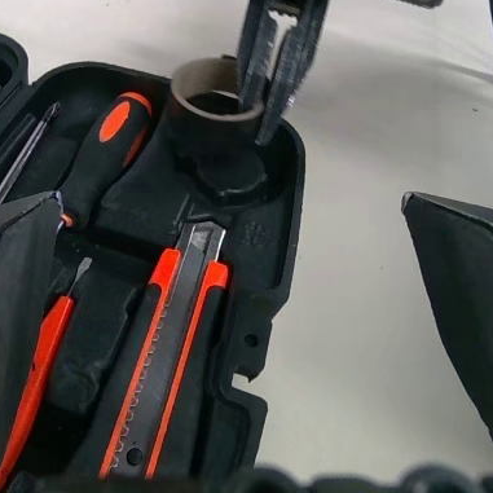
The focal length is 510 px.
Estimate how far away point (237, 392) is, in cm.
16.9
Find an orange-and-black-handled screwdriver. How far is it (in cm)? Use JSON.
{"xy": [113, 140], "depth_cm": 24.0}
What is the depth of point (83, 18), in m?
0.344
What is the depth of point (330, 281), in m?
0.229
